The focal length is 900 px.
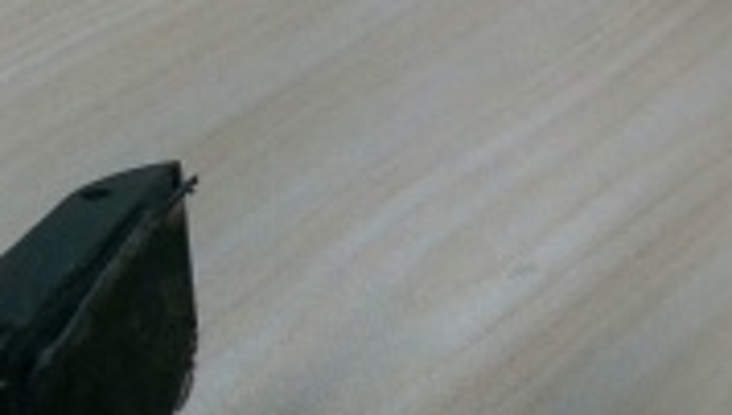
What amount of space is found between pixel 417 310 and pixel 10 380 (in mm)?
76

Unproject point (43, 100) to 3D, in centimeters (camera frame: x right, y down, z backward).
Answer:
(-5.2, -1.8, -15.0)

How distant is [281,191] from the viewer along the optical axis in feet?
0.47

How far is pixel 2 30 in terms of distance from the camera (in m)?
0.16

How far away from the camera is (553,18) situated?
6.51 inches

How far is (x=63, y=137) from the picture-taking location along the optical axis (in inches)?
5.78

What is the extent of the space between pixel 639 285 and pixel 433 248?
0.107 feet

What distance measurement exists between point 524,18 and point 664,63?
0.03 metres

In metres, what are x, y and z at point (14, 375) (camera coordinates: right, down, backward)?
(-0.024, 0.011, -0.065)

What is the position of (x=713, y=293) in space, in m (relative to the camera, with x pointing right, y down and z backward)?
(0.055, 0.013, -0.136)

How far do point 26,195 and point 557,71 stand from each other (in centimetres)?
9.1

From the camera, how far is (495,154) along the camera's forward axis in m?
0.15

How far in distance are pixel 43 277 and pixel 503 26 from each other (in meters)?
0.11

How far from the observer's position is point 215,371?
0.418ft

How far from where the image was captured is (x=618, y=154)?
15.0cm

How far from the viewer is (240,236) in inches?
5.45

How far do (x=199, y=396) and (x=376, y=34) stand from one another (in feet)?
0.23

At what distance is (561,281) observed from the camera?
137mm
